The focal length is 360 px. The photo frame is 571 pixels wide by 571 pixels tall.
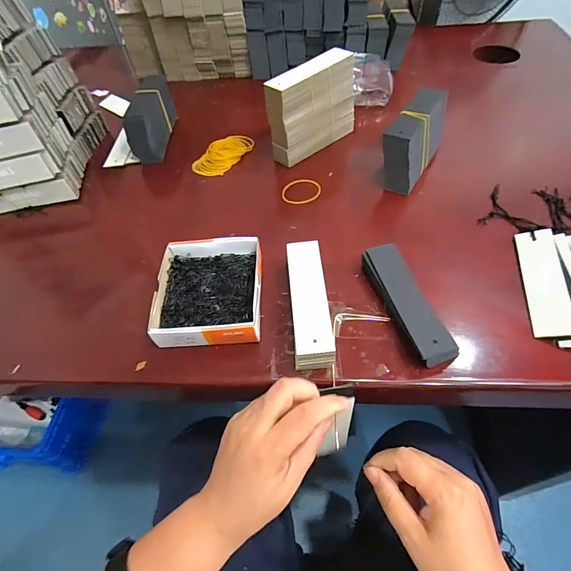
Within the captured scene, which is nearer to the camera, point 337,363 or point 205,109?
point 337,363

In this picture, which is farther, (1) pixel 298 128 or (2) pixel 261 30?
(2) pixel 261 30

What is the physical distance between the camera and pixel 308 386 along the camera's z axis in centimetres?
29.0

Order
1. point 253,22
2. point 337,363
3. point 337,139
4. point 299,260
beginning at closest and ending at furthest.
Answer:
point 337,363 < point 299,260 < point 337,139 < point 253,22

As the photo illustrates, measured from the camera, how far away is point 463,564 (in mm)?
247

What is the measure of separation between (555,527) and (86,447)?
1.117 m

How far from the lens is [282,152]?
0.495 m

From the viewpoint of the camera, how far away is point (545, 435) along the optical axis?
68.8cm

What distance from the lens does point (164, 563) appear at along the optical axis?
262 mm

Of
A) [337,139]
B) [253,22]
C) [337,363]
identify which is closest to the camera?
[337,363]

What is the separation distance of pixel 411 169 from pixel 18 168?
474 mm

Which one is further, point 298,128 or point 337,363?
point 298,128

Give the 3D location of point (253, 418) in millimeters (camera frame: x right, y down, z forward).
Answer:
(-24, 100, 274)

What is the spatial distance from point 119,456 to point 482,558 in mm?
959

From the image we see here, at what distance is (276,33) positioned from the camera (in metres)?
0.620

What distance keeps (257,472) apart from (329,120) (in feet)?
1.448

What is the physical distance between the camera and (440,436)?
1.613 ft

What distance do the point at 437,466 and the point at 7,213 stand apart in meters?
0.571

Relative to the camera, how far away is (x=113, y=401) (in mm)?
977

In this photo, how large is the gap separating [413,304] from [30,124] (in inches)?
18.20

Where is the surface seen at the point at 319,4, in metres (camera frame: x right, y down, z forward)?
(0.054, -0.448, 0.583)

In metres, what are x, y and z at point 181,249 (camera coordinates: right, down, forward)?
(-0.112, -0.039, 0.391)

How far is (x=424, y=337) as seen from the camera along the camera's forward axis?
12.25 inches
